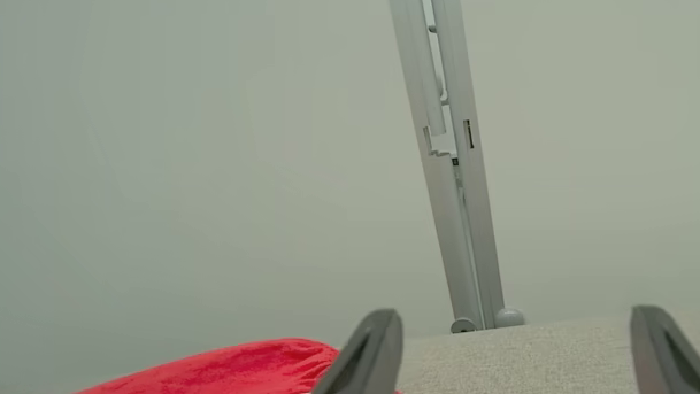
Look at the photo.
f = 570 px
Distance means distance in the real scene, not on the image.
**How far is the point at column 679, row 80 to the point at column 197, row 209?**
62.9 centimetres

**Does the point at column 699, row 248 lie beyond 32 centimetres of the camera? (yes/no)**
yes

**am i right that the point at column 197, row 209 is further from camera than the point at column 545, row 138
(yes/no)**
yes

